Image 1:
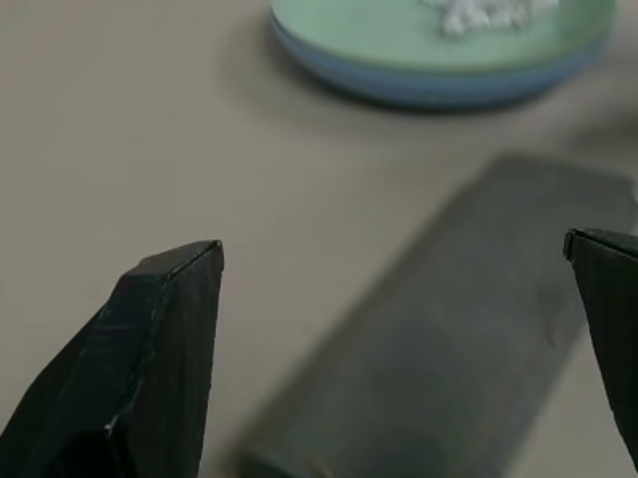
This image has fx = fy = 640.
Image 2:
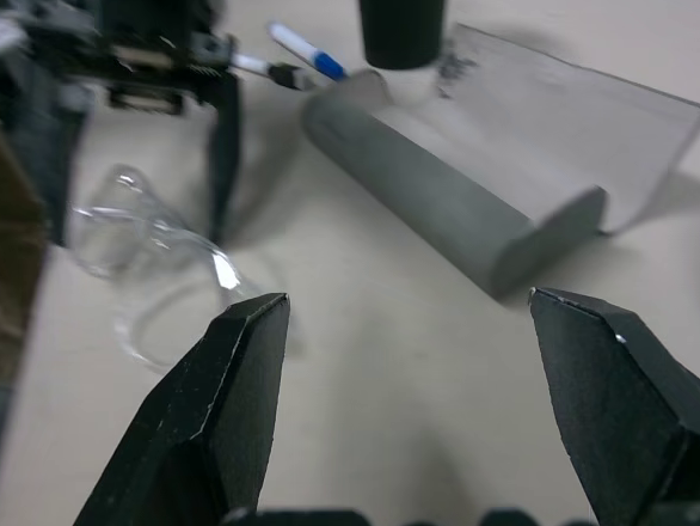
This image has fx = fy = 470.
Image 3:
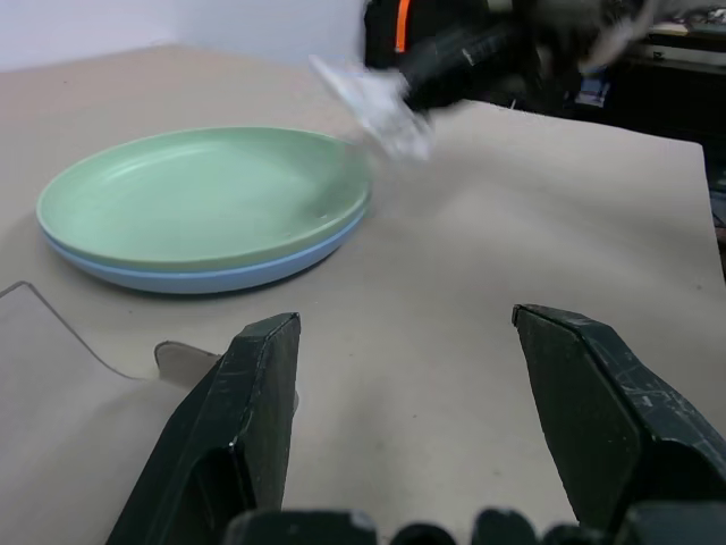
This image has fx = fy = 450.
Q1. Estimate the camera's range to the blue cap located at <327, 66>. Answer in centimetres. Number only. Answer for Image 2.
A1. 31.4

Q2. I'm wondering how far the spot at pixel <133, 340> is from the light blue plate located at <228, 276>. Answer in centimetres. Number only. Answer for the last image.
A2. 5.2

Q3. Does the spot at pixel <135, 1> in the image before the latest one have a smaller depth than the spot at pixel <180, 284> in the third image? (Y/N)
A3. Y

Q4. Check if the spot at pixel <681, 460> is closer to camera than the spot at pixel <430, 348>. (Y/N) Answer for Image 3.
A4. Y

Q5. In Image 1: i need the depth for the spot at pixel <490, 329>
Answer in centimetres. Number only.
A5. 19.9

